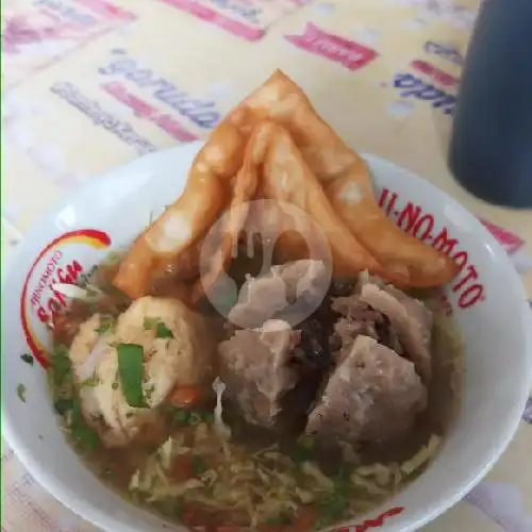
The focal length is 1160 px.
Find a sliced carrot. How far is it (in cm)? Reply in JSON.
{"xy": [185, 396], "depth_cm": 38.7}
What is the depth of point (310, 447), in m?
0.378
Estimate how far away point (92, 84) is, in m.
0.535
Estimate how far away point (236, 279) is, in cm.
41.8
